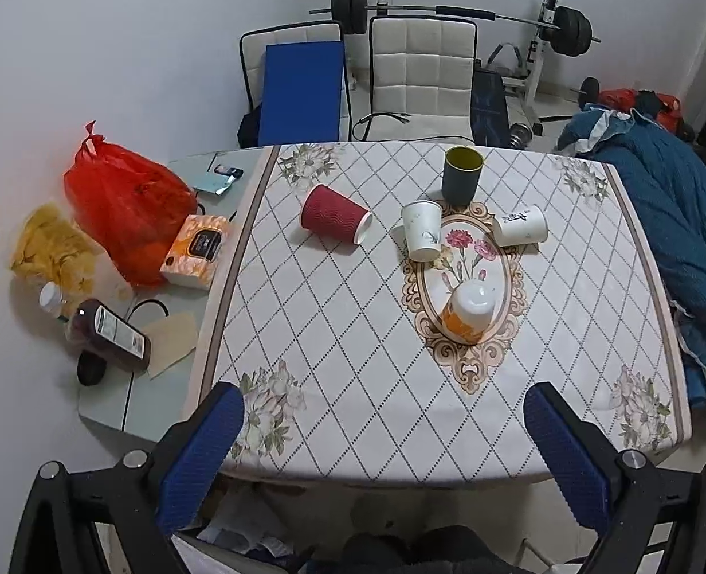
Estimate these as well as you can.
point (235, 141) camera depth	118 cm
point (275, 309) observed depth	56 cm
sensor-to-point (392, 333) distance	52 cm
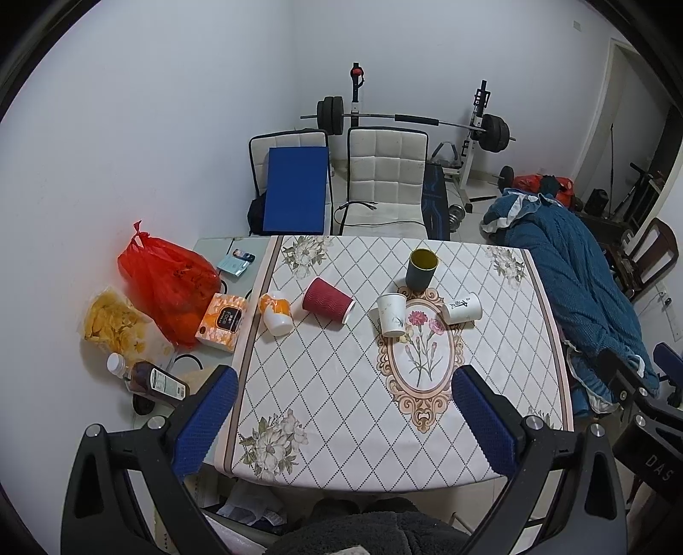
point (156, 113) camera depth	45 cm
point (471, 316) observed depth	56 cm
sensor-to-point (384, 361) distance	55 cm
